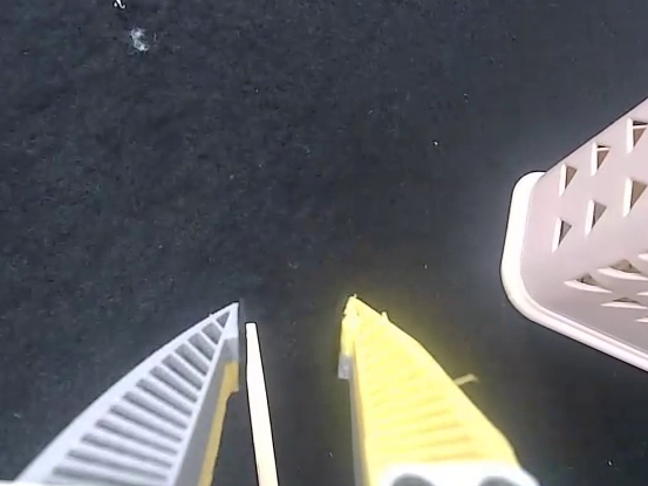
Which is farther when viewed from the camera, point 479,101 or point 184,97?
point 479,101

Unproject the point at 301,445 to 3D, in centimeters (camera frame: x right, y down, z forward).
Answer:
(-0.7, 6.6, 17.4)

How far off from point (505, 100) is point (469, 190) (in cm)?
6.2

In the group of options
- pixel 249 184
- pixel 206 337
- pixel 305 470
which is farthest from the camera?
pixel 249 184

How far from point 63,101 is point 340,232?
11.6cm

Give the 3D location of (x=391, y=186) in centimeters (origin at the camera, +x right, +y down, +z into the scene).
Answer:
(2.9, -2.4, 22.7)

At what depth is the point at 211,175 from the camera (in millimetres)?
204

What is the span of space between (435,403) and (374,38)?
0.673 feet

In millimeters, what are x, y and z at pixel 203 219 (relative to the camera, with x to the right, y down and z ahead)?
(-45, -9, 195)

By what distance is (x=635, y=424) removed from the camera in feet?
0.712

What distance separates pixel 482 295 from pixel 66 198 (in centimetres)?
16.2

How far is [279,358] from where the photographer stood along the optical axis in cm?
18.3

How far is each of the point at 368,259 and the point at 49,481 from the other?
0.486 feet

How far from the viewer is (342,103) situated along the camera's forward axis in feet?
0.779

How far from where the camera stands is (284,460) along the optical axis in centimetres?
17.1

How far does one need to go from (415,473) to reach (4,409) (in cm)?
13.0

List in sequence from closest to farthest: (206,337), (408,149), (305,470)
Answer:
(206,337) < (305,470) < (408,149)

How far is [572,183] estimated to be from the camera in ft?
0.705

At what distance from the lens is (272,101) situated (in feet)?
0.742

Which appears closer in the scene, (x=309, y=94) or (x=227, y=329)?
(x=227, y=329)

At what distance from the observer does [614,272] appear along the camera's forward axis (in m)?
0.181

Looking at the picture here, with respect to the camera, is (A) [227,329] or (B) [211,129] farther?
(B) [211,129]

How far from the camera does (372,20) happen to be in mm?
264
